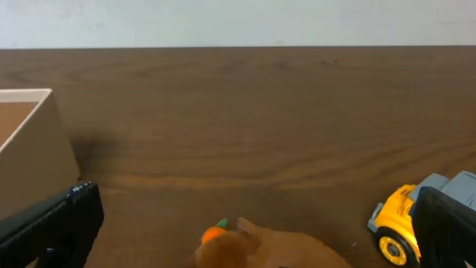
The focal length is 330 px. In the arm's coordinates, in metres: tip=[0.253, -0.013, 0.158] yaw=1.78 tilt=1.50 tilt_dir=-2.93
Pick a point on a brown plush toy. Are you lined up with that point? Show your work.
Brown plush toy: pixel (252, 250)
Spot straight below the gripper: below the image
Error right in the image ≈ -0.004 m
Error up in the image ≈ 0.060 m
Image right, in the arm's axes = (cos(yaw), sin(yaw)) = (cos(1.78), sin(1.78)) = (-0.208, 0.978)
Image up, in the arm's axes = (-sin(yaw), cos(yaw)) = (-0.978, -0.208)
Move = error right × image right + error up × image up = -0.004 × (-0.208, 0.978) + 0.060 × (-0.978, -0.208) = (-0.058, -0.016) m
Target = tip + move = (0.253, -0.013) + (-0.058, -0.016) = (0.195, -0.029) m
Distance to move = √((-0.058)² + (-0.016)²) = 0.060 m
Lined up (within 0.02 m)? 0.060 ≥ 0.02, so no
